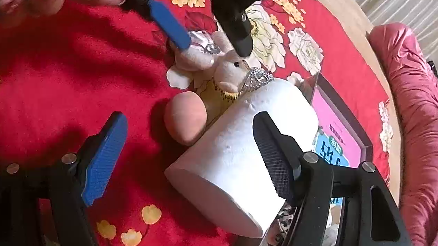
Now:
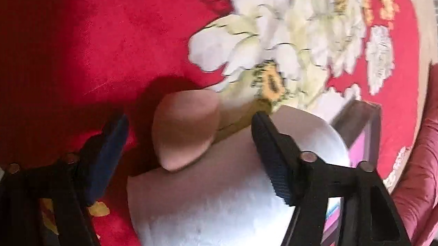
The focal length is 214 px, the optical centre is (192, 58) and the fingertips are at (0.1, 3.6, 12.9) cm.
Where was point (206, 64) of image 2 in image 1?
[181, 86]
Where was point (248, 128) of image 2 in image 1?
[230, 109]
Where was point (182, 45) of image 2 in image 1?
[164, 80]
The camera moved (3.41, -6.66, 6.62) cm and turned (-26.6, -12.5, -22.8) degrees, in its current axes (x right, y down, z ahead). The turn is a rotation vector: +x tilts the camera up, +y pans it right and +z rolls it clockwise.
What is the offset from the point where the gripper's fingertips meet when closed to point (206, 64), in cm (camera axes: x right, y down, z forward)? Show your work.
Match in image 1: (181, 86)
Lens distortion: small
With the camera's turn undone = (181, 86) rotated by (26.6, 12.5, 22.8) degrees = (238, -11)
Disparity in y = -11 - 64 = -75 px
Pixels from centre = -11 - 58 = -69 px
Depth = (focal length * move down - pixels from centre * move ahead) / disparity = (214 * (-6.66) - (-69) * 6.62) / (-75) = (-1425.24 - (-456.78)) / (-75) = -968.46 / (-75) = 12.9 cm
Right of the camera = (x - centre x) * depth / focal length = (206 - 192) * 12.9 / 214 = 0.8 cm
Down from the camera = (y - centre y) * depth / focal length = (64 - 58) * 12.9 / 214 = 0.4 cm
From the fingertips = (right, down, depth) - fingertips = (0.8, 0.4, 12.9) - (0.1, 3.6, 12.9) = (0.7, -3.2, 0.0) cm
Between the fingers? no
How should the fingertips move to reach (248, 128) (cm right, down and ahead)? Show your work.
Match in image 1: (230, 109)
Lens distortion: small
With the camera's turn undone = (230, 109) rotated by (26.6, 12.5, 22.8) degrees = (275, 31)
Disparity in y = 31 - 128 = -97 px
Pixels from centre = 31 - 58 = -27 px
Depth = (focal length * move down - pixels from centre * move ahead) / disparity = (214 * (-6.66) - (-27) * 6.62) / (-97) = (-1425.24 - (-178.74)) / (-97) = -1246.5 / (-97) = 12.9 cm
Right of the camera ≈ 3.6 cm
Down from the camera ≈ 4.6 cm
From the fingertips = (right, down, depth) - fingertips = (3.6, 4.6, 12.9) - (0.1, 3.6, 12.9) = (3.5, 1.0, 0.0) cm
Between the fingers? maybe
